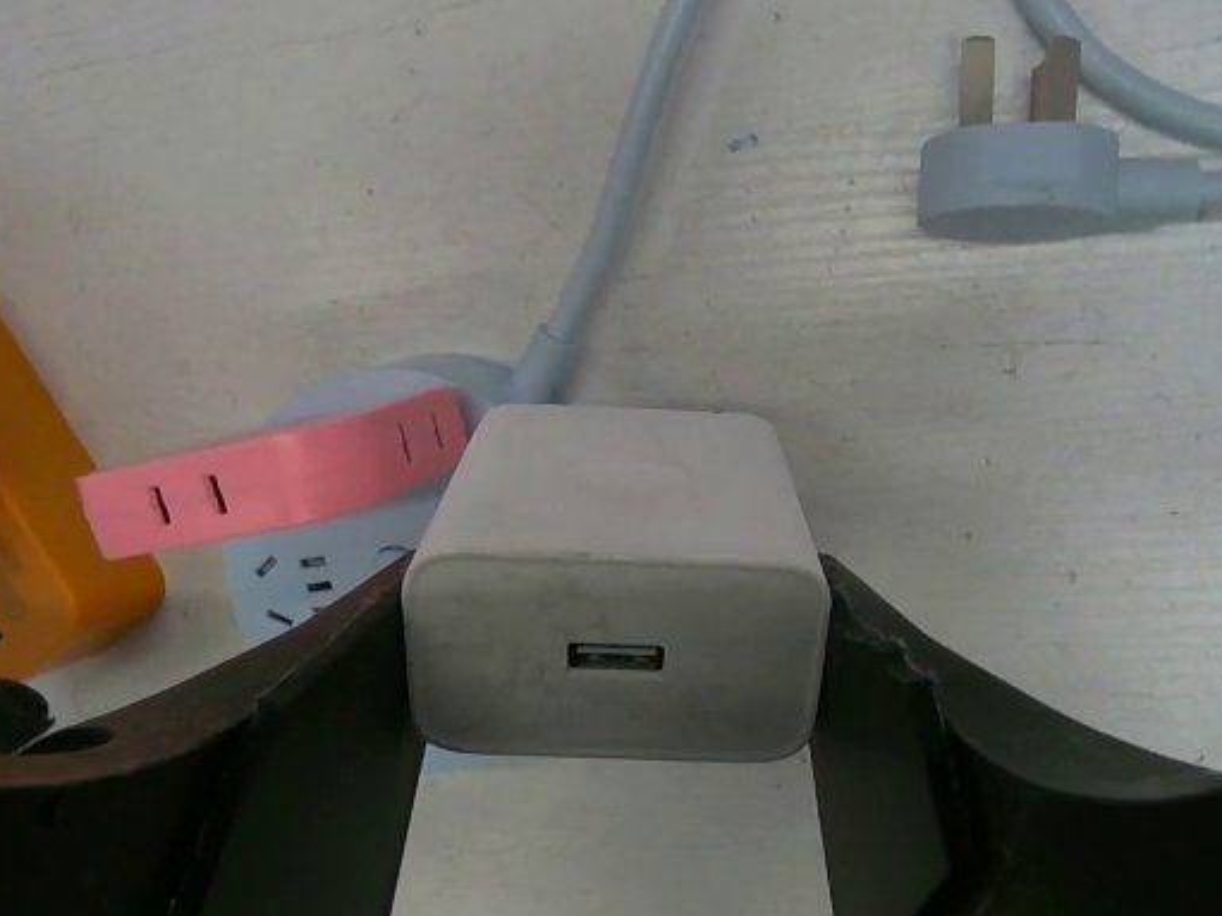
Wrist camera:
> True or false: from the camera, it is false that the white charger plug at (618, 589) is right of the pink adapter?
False.
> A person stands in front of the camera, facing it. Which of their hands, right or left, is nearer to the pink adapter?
Right.
